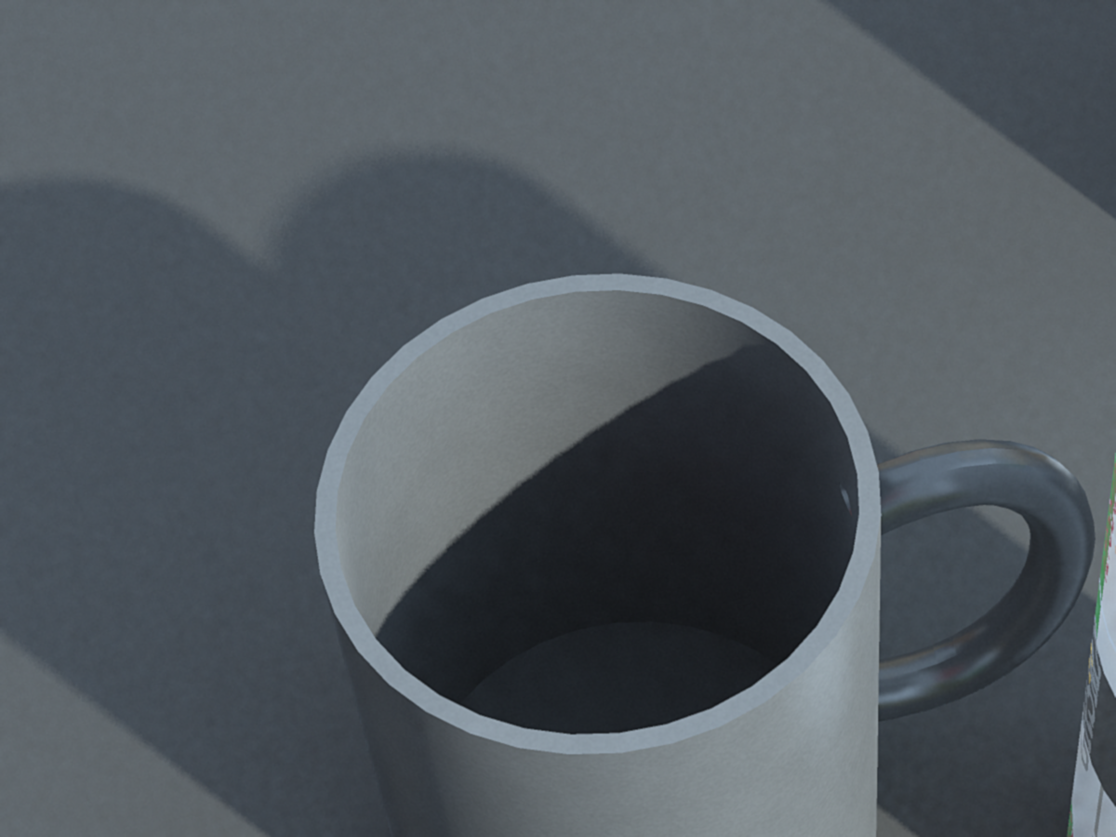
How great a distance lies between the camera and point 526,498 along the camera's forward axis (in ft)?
1.67

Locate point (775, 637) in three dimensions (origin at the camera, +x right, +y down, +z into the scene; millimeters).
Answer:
(37, 37, 533)

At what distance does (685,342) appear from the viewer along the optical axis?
0.47 m

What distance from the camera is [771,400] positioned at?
47.3cm

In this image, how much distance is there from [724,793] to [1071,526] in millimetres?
74

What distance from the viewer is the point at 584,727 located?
537mm

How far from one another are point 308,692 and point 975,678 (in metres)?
0.12

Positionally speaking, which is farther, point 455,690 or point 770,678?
point 455,690

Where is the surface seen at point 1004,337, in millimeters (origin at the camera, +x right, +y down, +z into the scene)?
(82, -15, 580)

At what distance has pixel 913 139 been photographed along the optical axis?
0.61 metres

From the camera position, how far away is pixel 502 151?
613mm

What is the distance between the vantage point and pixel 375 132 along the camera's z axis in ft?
2.03

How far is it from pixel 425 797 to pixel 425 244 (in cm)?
16.9

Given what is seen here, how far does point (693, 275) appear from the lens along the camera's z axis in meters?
0.59

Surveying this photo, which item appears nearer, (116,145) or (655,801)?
(655,801)

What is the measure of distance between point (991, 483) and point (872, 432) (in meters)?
0.11

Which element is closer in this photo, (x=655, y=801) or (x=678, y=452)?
(x=655, y=801)
